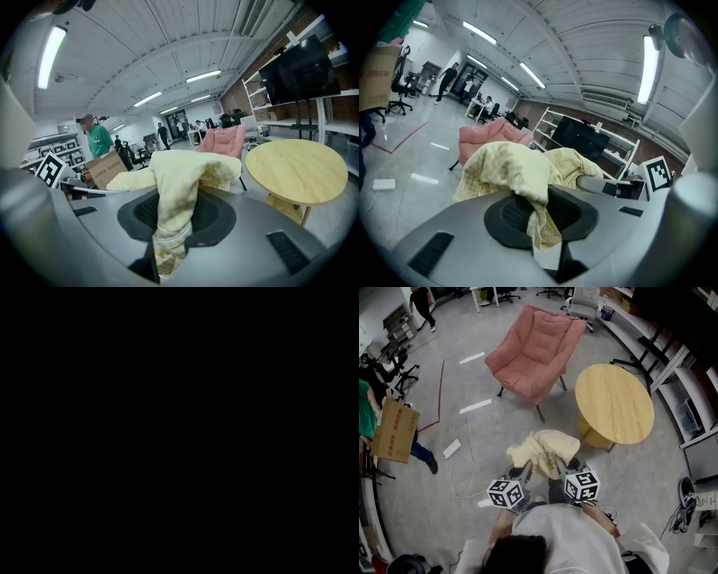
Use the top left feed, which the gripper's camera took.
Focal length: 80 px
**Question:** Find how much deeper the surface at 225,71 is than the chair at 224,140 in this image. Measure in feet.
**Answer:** How much farther the surface at 225,71 is than the chair at 224,140 from the camera: 5.3 feet.

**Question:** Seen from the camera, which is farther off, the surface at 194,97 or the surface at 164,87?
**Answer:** Of the two, the surface at 194,97 and the surface at 164,87, the farther is the surface at 194,97.

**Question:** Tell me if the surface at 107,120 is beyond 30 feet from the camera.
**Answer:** no

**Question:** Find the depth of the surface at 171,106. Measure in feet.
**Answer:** The surface at 171,106 has a depth from the camera of 17.4 feet.

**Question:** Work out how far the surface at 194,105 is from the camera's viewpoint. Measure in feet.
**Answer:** Relative to the camera, the surface at 194,105 sits at a depth of 17.6 feet.

